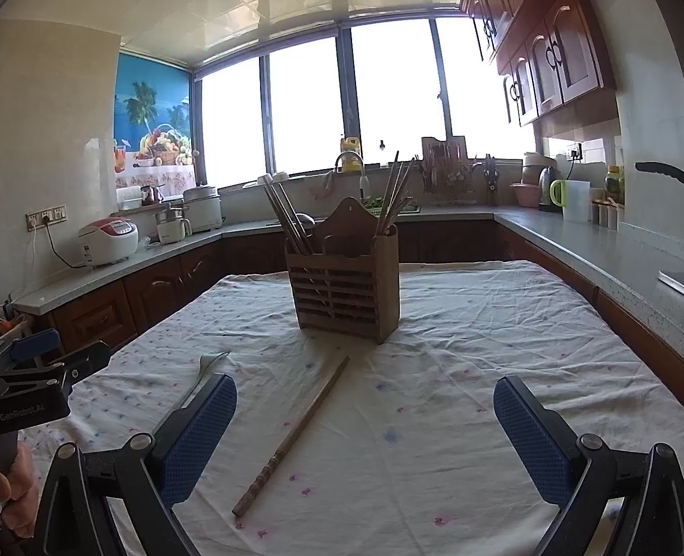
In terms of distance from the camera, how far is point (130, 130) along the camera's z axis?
1574 millimetres

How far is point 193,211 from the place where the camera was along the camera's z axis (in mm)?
1848

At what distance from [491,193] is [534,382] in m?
1.565

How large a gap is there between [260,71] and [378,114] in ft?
3.452

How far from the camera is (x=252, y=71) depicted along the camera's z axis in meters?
2.043

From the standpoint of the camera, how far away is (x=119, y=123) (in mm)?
1469

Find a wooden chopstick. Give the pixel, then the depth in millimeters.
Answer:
(292, 437), 240 millimeters

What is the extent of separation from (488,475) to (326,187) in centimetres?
194.0

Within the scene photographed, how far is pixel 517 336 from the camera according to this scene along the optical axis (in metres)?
0.352

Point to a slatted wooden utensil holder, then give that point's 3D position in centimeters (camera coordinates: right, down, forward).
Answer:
(345, 288), at (0.5, 1.4, 40.3)

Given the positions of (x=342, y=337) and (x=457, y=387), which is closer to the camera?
(x=457, y=387)

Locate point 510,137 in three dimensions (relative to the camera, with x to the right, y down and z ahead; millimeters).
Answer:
(1125, -972, 1726)

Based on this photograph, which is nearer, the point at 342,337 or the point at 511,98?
the point at 342,337

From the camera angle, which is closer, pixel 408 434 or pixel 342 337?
pixel 408 434

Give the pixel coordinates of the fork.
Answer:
[206, 369]

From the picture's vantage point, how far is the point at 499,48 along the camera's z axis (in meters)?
1.120

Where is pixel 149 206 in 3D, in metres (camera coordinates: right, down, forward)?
(-1.242, -0.461, 1.679)

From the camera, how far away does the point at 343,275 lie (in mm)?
398

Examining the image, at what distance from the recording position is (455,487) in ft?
0.559

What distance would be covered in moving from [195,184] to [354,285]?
8.022ft
